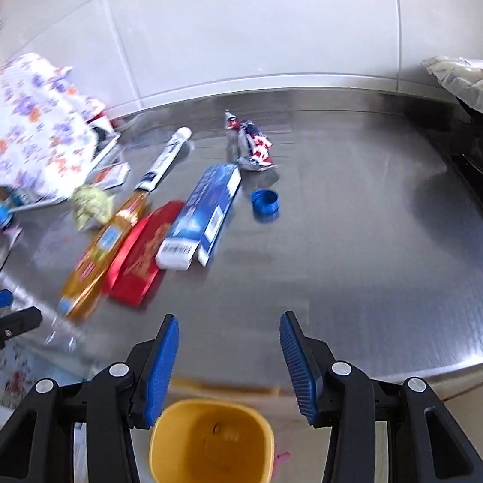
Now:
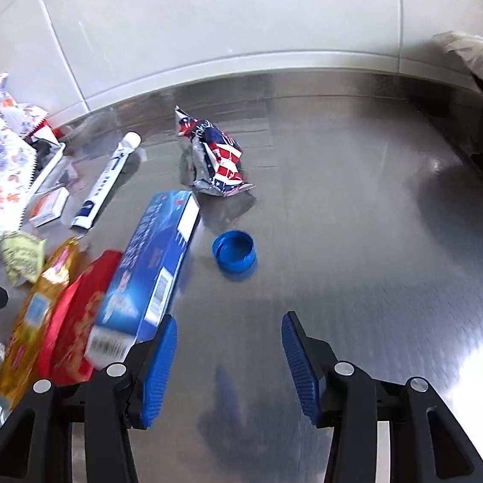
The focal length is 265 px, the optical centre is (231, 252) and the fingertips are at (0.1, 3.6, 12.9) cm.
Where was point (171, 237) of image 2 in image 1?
[222, 190]
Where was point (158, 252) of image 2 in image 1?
[214, 197]
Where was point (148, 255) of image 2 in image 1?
[208, 198]
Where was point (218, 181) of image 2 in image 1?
[255, 160]
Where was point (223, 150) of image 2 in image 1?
[259, 140]
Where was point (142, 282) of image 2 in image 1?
[204, 212]
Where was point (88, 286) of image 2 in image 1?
[156, 221]
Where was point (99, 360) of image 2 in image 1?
[167, 259]
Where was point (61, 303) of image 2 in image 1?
[131, 233]
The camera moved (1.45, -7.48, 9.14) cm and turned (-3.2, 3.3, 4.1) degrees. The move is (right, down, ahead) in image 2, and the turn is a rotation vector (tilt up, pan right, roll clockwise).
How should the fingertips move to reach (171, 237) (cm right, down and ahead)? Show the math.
In image 1: (222, 190)
Lens distortion: small
Corrected for the turn = (222, 190) rotated by (3.2, -3.3, -4.1) degrees = (201, 175)
Parallax in y = 175 − 237 = -62 px
Pixels from centre = 175 − 252 = -77 px
Depth = (focal length × move down − pixels from centre × move ahead) / parallax = (265 × (-7.48) − (-77) × 9.14) / (-62) = (-1982.2 − (-703.78)) / (-62) = -1278.42 / (-62) = 20.6 cm
Right of the camera = (x − centre x) × depth / focal length = (171 − 231) × 20.6 / 265 = -4.7 cm
Down from the camera = (y − centre y) × depth / focal length = (237 − 252) × 20.6 / 265 = -1.2 cm
Offset = (right, down, depth) − fingertips = (-4.7, -1.2, 20.6) − (0.1, 3.6, 12.9) = (-4.8, -4.8, 7.7) cm
Is that point where the fingertips would close? no
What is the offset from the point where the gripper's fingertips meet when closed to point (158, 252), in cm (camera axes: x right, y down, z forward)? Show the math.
In image 1: (214, 197)
Lens distortion: small
Corrected for the turn = (214, 197) rotated by (3.2, -3.3, -4.1) degrees = (194, 183)
Parallax in y = 183 − 252 = -69 px
Pixels from centre = 183 − 252 = -69 px
Depth = (focal length × move down − pixels from centre × move ahead) / parallax = (265 × (-7.48) − (-69) × 9.14) / (-69) = (-1982.2 − (-630.66)) / (-69) = -1351.54 / (-69) = 19.6 cm
Right of the camera ≈ -5.6 cm
Down from the camera ≈ 0.0 cm
Offset = (right, down, depth) − fingertips = (-5.6, 0.0, 19.6) − (0.1, 3.6, 12.9) = (-5.7, -3.6, 6.7) cm
Is that point where the fingertips would close? no
